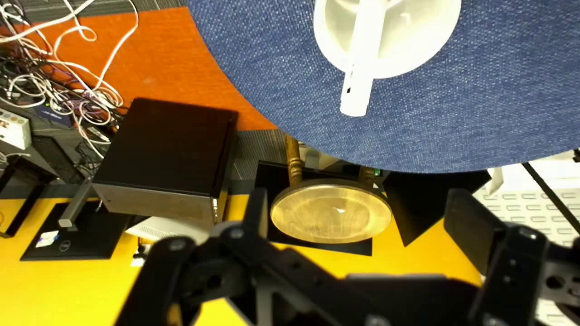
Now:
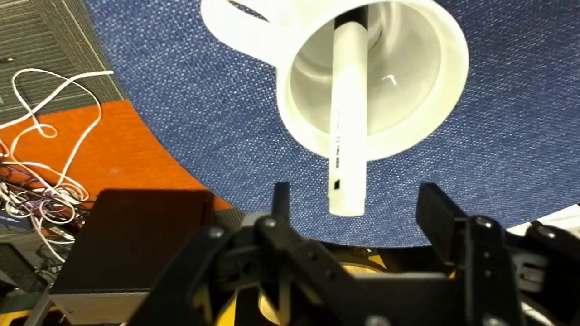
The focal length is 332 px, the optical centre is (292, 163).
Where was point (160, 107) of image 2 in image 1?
[213, 19]
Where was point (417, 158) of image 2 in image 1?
[425, 91]
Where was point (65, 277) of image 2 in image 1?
[104, 170]
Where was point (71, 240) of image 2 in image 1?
[107, 141]
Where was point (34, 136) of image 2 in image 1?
[75, 38]
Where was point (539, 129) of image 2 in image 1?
[539, 77]
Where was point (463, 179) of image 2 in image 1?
[463, 116]
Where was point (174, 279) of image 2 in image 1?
on the gripper
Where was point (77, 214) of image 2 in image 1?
[112, 118]
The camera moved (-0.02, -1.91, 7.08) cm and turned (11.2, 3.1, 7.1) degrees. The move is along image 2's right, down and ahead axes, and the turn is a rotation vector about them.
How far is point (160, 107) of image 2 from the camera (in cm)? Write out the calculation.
Match in image 1: (213, 19)
Lens distortion: small
With the camera's turn undone = (213, 19) rotated by (-11.2, -3.1, -7.1) degrees = (186, 100)
Shift in x = 186 - 160 = 26 px
Pixels from centre = 186 - 292 = -106 px
Depth = (focal length * move right - pixels from centre * move ahead) / shift = (332 * (-0.02) - (-106) * 7.08) / 26 = (-6.64 - (-750.48)) / 26 = 743.84 / 26 = 28.6 cm
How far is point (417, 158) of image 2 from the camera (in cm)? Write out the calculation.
Match in image 1: (425, 91)
Lens distortion: small
With the camera's turn undone = (425, 91) rotated by (-11.2, -3.1, -7.1) degrees = (396, 144)
Shift in x = 396 - 417 = -21 px
Pixels from centre = 396 - 292 = 104 px
Depth = (focal length * move right - pixels from centre * move ahead) / shift = (332 * (-0.02) - 104 * 7.08) / (-21) = (-6.64 - 736.32) / (-21) = -742.96 / (-21) = 35.4 cm
